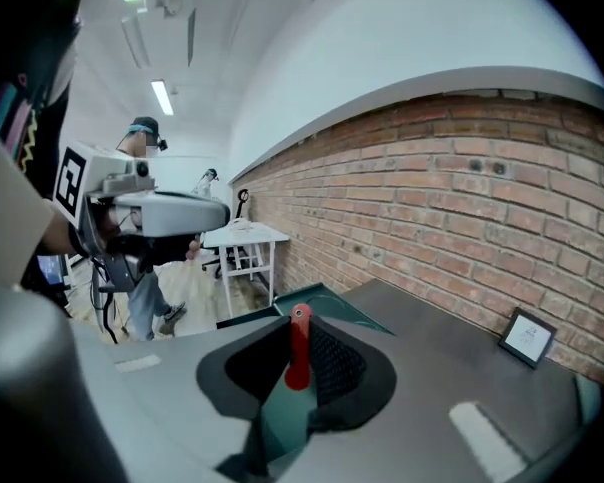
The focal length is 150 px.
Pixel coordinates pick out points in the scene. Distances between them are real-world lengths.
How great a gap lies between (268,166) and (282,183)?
0.425 meters

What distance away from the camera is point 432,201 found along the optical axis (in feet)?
1.215

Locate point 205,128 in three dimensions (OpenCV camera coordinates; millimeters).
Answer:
(-2463, -2906, 2920)

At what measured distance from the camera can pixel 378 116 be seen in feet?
1.502

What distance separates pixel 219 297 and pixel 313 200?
4.588 feet

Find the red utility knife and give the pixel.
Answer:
(299, 361)

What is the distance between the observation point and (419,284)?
42.1 centimetres

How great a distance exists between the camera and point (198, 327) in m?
1.008

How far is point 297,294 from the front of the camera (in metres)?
0.320

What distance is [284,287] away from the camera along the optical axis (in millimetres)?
1312

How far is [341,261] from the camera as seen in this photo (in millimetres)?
723

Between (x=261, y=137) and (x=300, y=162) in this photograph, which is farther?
(x=261, y=137)

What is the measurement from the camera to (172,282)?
4.962 ft

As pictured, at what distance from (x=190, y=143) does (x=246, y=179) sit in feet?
8.136

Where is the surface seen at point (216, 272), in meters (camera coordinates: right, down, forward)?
(-1.134, 0.413, 1.819)

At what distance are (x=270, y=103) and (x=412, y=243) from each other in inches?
57.08

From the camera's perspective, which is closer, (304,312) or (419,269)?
(304,312)

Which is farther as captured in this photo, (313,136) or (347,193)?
(313,136)
